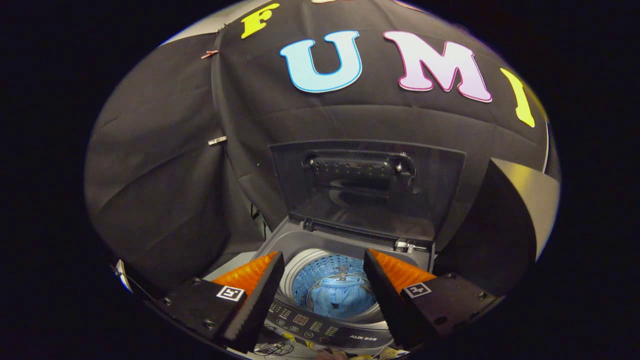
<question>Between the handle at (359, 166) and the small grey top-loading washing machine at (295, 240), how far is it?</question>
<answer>roughly 25.7 cm</answer>
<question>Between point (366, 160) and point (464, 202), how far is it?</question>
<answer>roughly 55.7 cm</answer>
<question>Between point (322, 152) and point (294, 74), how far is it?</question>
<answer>roughly 47.4 cm</answer>
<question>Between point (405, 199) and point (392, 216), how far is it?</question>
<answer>roughly 5.0 cm</answer>
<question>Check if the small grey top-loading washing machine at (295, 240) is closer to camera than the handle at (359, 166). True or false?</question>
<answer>false</answer>
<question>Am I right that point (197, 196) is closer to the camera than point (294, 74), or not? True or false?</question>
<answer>false</answer>
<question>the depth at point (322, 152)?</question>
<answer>roughly 26.9 cm</answer>
